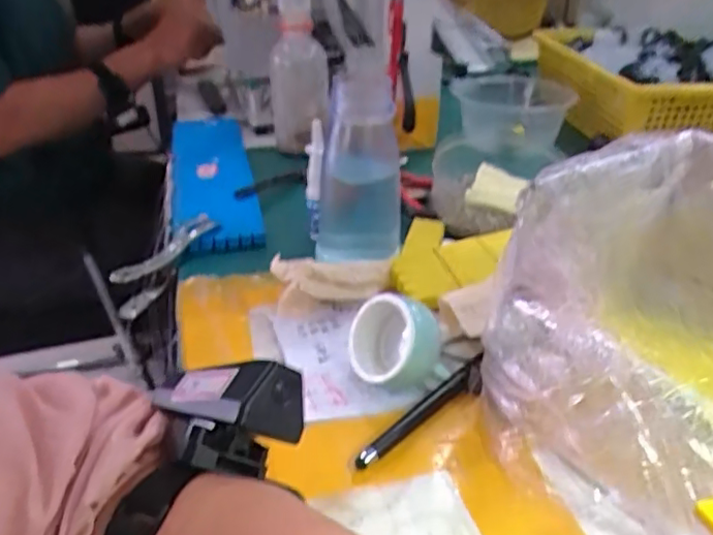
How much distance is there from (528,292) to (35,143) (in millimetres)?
1185

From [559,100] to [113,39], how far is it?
114.0cm

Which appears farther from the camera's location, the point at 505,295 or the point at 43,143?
the point at 43,143

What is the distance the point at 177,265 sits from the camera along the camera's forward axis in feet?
1.971

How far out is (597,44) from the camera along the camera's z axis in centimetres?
105.3

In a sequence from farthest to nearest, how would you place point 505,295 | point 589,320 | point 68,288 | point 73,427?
point 68,288
point 505,295
point 589,320
point 73,427

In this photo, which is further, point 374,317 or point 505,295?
point 374,317

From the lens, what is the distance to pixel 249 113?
1.333m

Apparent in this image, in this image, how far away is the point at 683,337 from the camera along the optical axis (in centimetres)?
31.0

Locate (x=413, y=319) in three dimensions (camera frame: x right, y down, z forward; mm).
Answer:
(36, 33, 403)

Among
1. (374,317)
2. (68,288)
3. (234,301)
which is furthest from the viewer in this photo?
(68,288)

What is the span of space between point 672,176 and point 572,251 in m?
0.113

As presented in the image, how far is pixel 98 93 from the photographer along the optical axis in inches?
50.44

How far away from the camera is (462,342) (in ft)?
1.491

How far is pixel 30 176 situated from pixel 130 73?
19.47 inches

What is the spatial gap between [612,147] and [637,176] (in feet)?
0.092

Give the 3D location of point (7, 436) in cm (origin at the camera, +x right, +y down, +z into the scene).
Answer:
(-13.8, 6.7, 25.1)

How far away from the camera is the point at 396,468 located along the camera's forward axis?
1.145 feet

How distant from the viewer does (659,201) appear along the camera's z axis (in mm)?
388

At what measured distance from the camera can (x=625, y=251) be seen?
38.7 cm

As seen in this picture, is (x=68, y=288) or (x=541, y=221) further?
(x=68, y=288)

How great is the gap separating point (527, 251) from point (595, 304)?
45 millimetres

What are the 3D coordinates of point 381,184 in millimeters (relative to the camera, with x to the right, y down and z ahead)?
(22, -73, 555)
